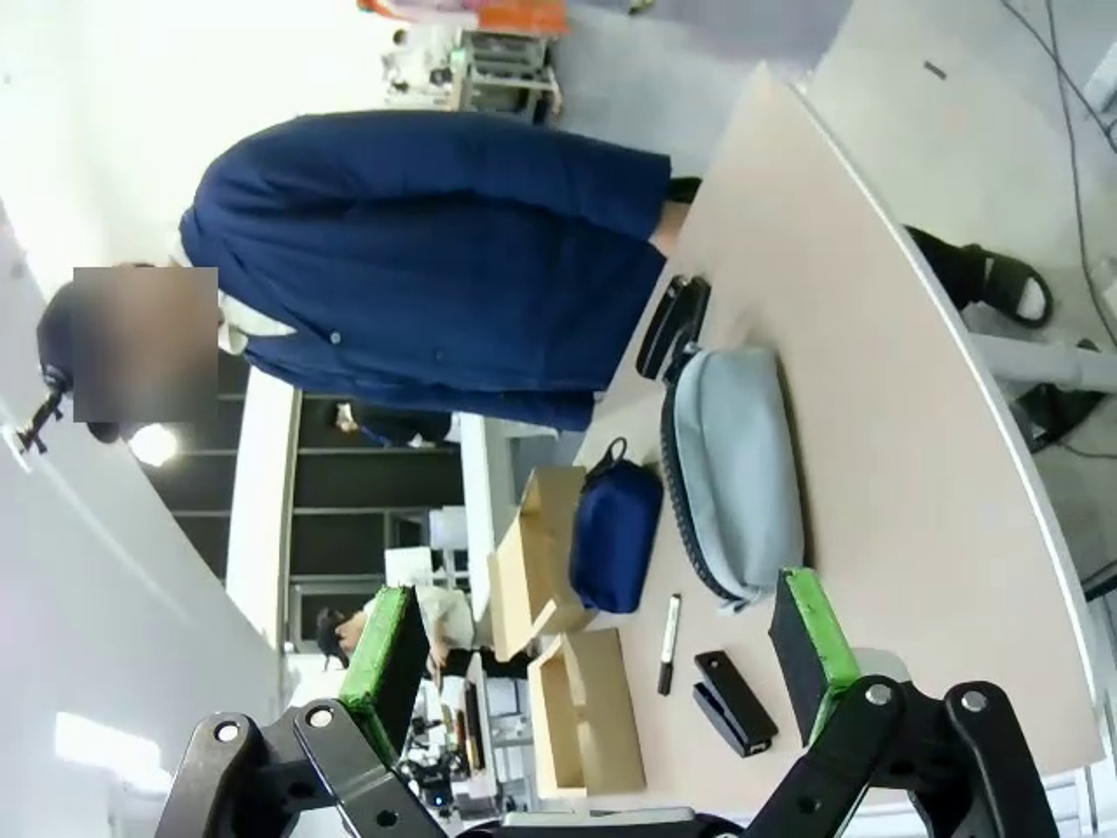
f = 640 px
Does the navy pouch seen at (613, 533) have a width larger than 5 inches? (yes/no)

No

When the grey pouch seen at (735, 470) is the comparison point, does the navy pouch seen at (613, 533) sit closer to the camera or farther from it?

Farther

